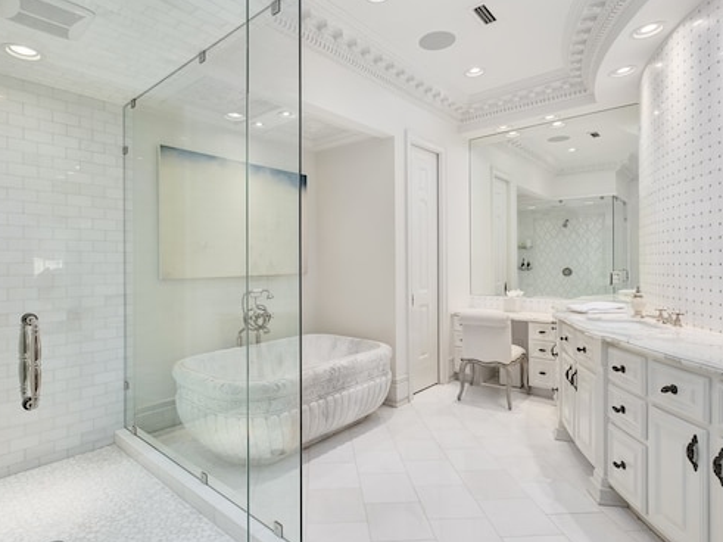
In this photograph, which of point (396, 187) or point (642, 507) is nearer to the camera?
point (642, 507)

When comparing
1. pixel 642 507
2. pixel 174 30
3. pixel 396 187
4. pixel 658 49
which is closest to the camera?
pixel 642 507

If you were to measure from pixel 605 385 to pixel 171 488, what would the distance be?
2.44 m

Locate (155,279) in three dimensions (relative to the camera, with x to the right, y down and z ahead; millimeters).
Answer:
(-1474, 57, 2779)

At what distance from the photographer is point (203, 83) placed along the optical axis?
2526 millimetres

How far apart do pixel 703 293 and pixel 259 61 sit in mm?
2685

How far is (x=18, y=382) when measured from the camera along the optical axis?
2245 millimetres

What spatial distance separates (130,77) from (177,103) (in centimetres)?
32

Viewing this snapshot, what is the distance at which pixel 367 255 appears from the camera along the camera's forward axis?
3.93m

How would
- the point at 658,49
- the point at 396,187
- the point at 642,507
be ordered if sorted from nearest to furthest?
1. the point at 642,507
2. the point at 658,49
3. the point at 396,187

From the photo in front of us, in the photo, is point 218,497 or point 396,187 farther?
point 396,187

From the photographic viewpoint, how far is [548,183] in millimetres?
4398

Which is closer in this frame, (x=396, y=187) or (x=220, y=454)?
(x=220, y=454)

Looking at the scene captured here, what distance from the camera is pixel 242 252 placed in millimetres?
2268

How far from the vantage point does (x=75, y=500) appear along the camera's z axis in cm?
205

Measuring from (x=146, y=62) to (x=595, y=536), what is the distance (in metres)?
3.65

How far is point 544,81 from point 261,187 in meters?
3.09

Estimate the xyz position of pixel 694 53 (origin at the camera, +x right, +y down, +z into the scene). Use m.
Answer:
(1.86, -1.22, 2.43)

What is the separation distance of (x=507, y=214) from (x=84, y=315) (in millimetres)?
4153

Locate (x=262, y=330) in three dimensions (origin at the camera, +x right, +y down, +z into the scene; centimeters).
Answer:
(-54, 32, 217)

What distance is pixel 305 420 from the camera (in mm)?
2626

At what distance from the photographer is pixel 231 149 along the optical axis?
2426 millimetres

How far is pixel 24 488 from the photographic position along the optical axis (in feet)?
6.95
